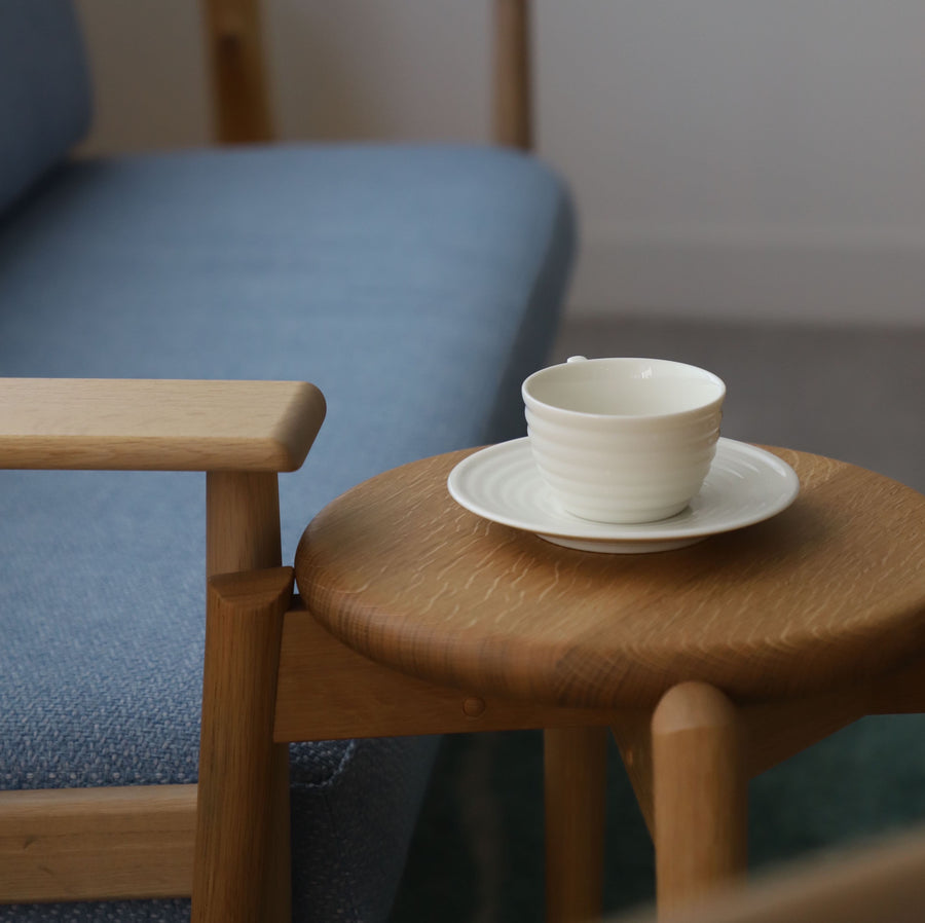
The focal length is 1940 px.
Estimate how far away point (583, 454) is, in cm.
81.4
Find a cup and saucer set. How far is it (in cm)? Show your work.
Pixel: (623, 462)
Edges: (463, 462), (796, 474)
Span in the image = √((796 - 463)² + (474 - 462)²) = 333 px
Actual span ≈ 14.3 cm
Depth = focal length × actual span / span in the image = 1940 × 14.3 / 333 = 83.3 cm
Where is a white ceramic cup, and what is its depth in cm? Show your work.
Pixel: (623, 434)
Edges: (528, 432), (717, 438)
Span in the image = √((717 - 528)² + (438 - 432)²) = 189 px
Actual span ≈ 8.0 cm
Depth = focal length × actual span / span in the image = 1940 × 8.0 / 189 = 82.1 cm
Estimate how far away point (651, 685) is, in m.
0.759
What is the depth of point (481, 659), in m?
0.766
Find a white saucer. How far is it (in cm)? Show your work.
Pixel: (703, 517)
Edges: (453, 499), (792, 499)
Span in the image = 792 - 453 = 339 px
Actual span ≈ 15.0 cm
Depth = focal length × actual span / span in the image = 1940 × 15.0 / 339 = 85.8 cm
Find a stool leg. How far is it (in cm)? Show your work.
Pixel: (697, 794)
Edges: (697, 898), (699, 682)
Span in the image = √((699 - 697)² + (898 - 682)²) = 216 px
Actual span ≈ 8.4 cm
Depth = focal length × actual span / span in the image = 1940 × 8.4 / 216 = 75.4 cm
